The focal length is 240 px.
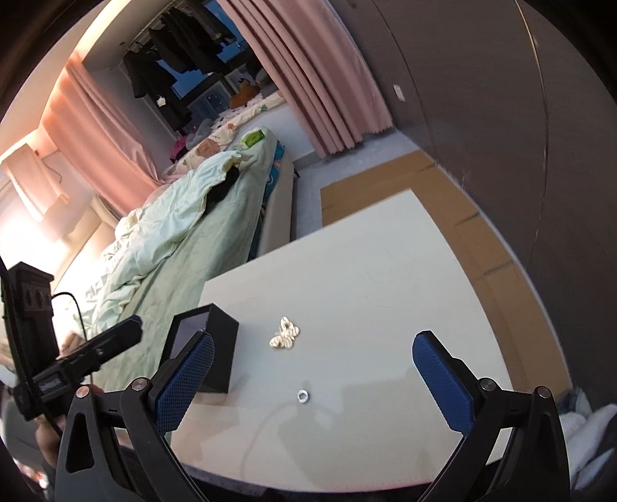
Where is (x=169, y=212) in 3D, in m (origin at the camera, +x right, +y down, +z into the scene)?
(-0.792, -0.294, 1.133)

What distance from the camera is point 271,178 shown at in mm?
1107

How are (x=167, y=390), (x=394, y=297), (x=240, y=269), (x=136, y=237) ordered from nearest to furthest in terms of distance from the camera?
(x=167, y=390) → (x=394, y=297) → (x=240, y=269) → (x=136, y=237)

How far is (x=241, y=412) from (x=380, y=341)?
187mm

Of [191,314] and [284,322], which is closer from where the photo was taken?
[284,322]

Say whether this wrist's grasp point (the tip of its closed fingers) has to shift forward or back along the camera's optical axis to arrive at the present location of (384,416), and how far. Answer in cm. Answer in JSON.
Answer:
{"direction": "forward", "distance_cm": 4.4}

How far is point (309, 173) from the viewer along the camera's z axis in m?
1.676

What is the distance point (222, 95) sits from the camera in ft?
6.607

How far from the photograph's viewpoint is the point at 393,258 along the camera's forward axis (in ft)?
0.915

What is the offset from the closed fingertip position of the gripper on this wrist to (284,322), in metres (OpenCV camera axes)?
(-0.037, 0.038, 0.177)

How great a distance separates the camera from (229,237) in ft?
2.113

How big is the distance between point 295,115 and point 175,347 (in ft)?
5.109

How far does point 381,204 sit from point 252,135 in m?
1.192

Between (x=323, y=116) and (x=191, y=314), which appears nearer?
(x=191, y=314)

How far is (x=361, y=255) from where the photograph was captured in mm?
310

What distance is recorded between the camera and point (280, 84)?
119.9 centimetres

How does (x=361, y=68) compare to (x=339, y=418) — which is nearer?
(x=339, y=418)

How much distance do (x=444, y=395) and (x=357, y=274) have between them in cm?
22.8

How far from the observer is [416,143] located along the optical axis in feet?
3.966

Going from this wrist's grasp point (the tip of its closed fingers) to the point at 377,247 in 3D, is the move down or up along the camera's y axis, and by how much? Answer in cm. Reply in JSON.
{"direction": "up", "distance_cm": 6.1}

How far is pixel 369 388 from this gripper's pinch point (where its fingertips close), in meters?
0.118

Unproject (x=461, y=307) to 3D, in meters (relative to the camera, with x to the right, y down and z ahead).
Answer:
(0.145, 0.040, 0.195)

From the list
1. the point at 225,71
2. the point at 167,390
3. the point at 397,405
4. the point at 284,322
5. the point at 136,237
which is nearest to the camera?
the point at 167,390

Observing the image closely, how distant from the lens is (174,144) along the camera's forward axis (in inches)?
85.18

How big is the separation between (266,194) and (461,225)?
0.824m

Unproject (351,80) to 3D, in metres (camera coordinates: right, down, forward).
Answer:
(0.259, -1.205, 1.187)

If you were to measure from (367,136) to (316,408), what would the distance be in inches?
74.96
